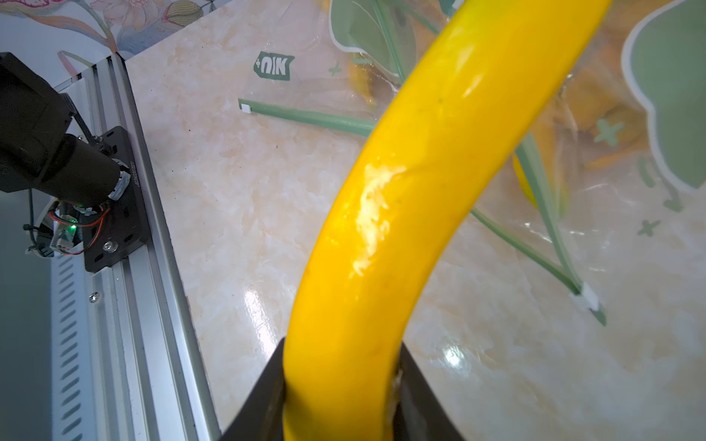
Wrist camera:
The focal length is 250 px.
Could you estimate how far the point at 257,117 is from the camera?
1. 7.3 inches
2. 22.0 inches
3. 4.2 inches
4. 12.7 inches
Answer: 4
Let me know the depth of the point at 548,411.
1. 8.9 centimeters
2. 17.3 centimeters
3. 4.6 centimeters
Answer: 2
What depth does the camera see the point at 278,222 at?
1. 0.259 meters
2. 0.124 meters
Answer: 1
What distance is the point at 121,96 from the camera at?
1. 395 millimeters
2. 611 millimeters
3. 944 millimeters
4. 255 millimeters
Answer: 1
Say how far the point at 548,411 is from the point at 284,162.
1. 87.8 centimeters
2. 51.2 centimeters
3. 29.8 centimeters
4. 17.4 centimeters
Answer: 3
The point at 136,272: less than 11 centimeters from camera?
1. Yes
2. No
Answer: 2
